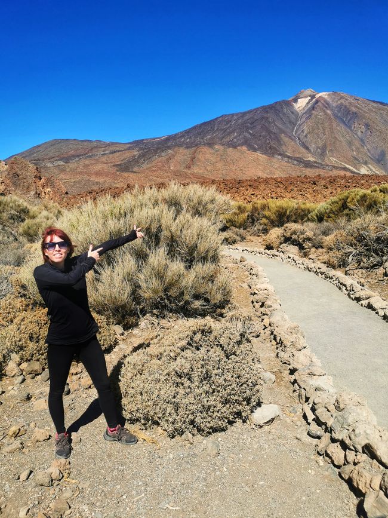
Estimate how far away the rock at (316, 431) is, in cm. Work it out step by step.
Endpoints: (308, 426), (322, 436)
Actual size ≈ 15.0 cm
Apparent size = √((322 - 308)² + (436 - 426)²) = 17 px
Focal length ≈ 330 px
Distance from the camera = focal length × actual size / apparent size = 330 × 15.0 / 17 = 291.2 cm
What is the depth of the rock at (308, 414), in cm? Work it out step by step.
Endpoints: (302, 405), (312, 422)
Actual size ≈ 18.1 cm
Apparent size = √((312 - 302)² + (422 - 405)²) = 20 px
Distance from the camera = focal length × actual size / apparent size = 330 × 18.1 / 20 = 298.7 cm
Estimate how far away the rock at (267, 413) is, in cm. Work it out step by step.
Endpoints: (254, 424), (276, 405)
Actual size ≈ 27.9 cm
Apparent size = √((276 - 254)² + (424 - 405)²) = 29 px
Distance from the camera = focal length × actual size / apparent size = 330 × 27.9 / 29 = 317.5 cm
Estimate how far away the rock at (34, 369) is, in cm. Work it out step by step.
Endpoints: (22, 369), (43, 369)
Actual size ≈ 24.2 cm
Apparent size = 43 - 22 = 21 px
Distance from the camera = focal length × actual size / apparent size = 330 × 24.2 / 21 = 380.3 cm
